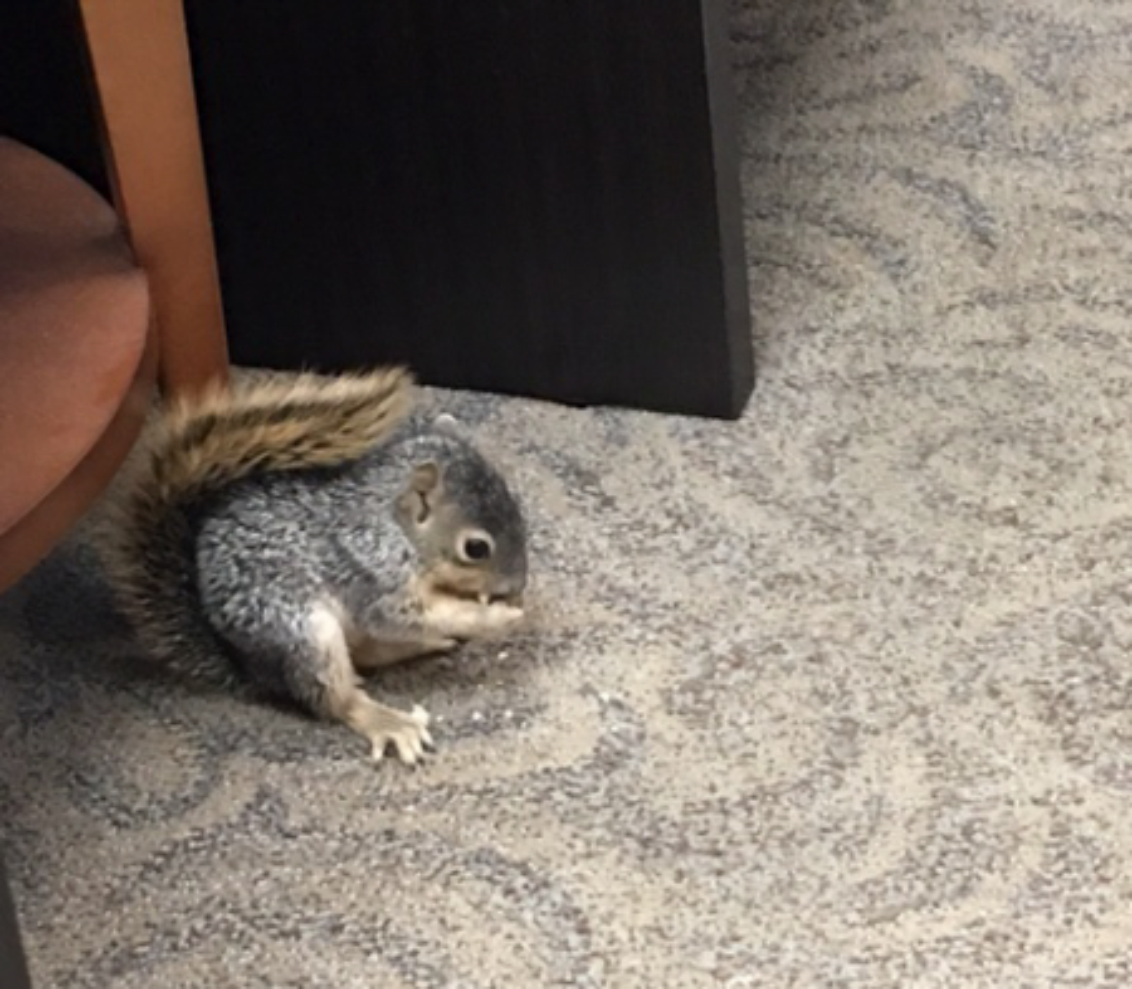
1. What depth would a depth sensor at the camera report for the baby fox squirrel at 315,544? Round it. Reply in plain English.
Around 1.00 m.
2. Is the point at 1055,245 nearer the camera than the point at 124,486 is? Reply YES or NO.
NO
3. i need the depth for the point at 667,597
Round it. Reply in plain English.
1.05 m or so.
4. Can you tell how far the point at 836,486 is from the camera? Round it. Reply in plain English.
It's about 1.08 m away.
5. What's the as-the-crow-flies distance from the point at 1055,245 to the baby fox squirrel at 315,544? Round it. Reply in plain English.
Approximately 0.32 m.
